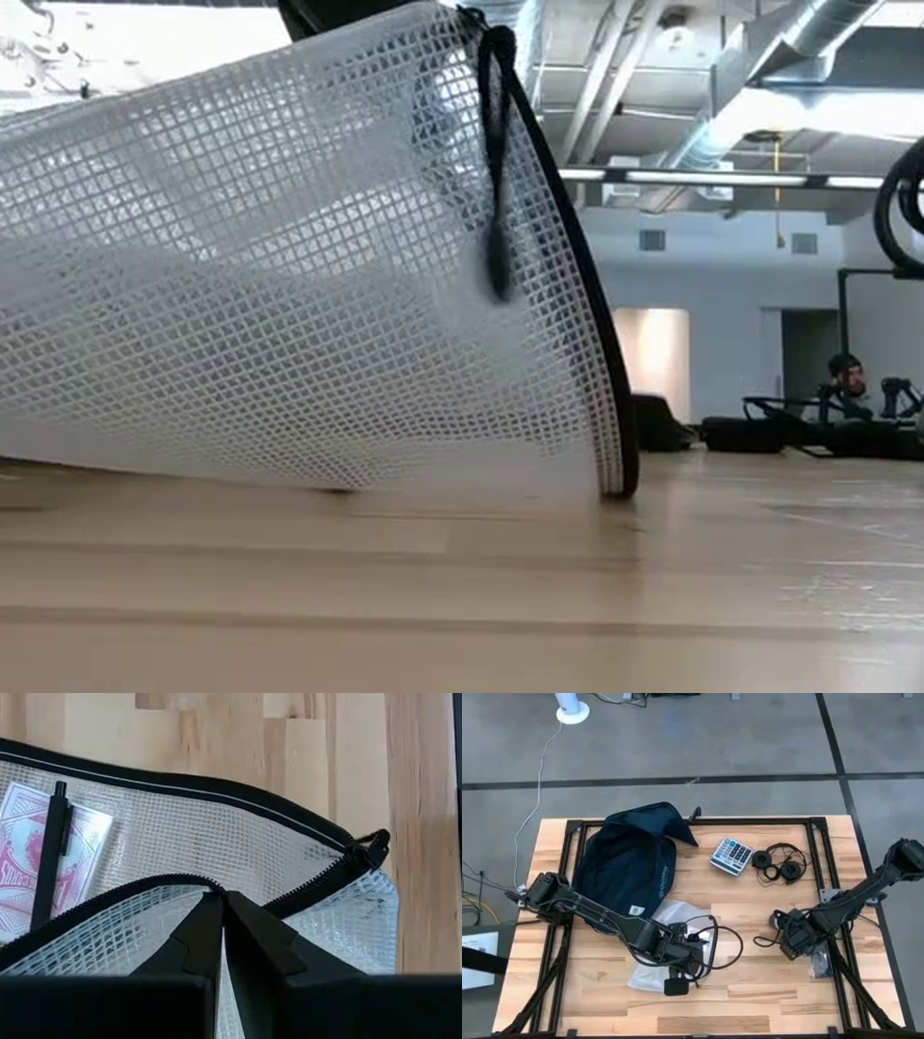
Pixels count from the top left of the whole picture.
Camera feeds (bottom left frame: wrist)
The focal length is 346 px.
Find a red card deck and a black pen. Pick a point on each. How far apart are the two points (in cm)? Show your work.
Red card deck: pixel (27, 863), depth ~ 22.0 cm
Black pen: pixel (51, 853), depth ~ 21.9 cm
Gap in the image plane ~ 1.8 cm
Depth gap = 22.0 - 21.9 = 0.1 cm
Total distance = sqrt(gap in the image plane**2 + depth gap**2) = sqrt(1.8**2 + 0.1**2) = 1.8 cm
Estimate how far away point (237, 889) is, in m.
0.230
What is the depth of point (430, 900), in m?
0.238
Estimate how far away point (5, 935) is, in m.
0.217
